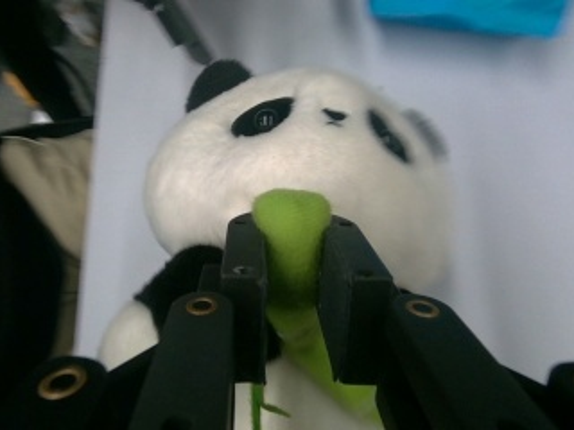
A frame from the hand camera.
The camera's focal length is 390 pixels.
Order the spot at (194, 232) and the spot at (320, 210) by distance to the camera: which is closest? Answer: The spot at (320, 210).
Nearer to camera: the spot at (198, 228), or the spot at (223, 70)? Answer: The spot at (198, 228).
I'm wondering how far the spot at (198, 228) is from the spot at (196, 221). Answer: Approximately 0.1 in.
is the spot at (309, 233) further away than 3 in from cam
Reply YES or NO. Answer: YES.
